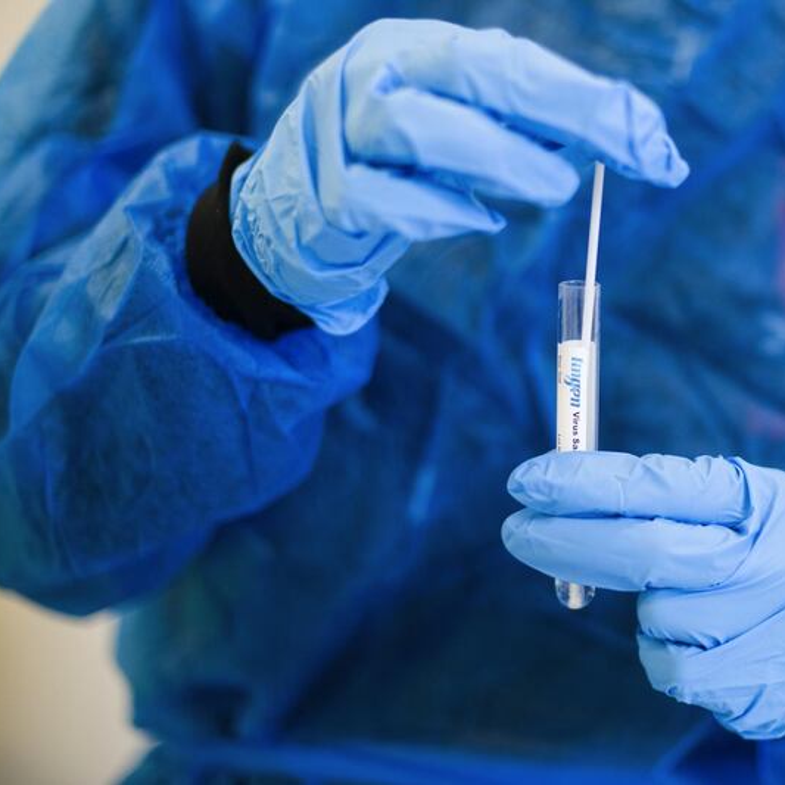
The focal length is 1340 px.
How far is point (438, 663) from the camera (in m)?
0.552
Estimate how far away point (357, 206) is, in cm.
37.9
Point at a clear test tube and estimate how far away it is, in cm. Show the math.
Position in the image: (575, 396)
Endpoints: (575, 282), (575, 609)
Span in the image = 609 − 282 = 327 px
Physical span ≈ 10.6 cm
Distance from the camera = focal length × physical span ÷ span in the image = 1340 × 10.6 ÷ 327 = 43.4 cm
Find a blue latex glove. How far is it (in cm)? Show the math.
Position in the image: (424, 156)
Endpoints: (234, 227), (628, 86)
Span in the image = √((628 − 234)² + (227 − 86)²) = 418 px
Physical span ≈ 12.1 cm
Distance from the camera = focal length × physical span ÷ span in the image = 1340 × 12.1 ÷ 418 = 38.8 cm
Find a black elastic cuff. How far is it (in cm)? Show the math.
Position in the image: (230, 265)
Endpoints: (205, 190), (261, 338)
Span in the image = √((261 − 205)² + (338 − 190)²) = 158 px
Physical span ≈ 5.2 cm
Distance from the camera = focal length × physical span ÷ span in the image = 1340 × 5.2 ÷ 158 = 44.1 cm
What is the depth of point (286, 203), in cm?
40.5
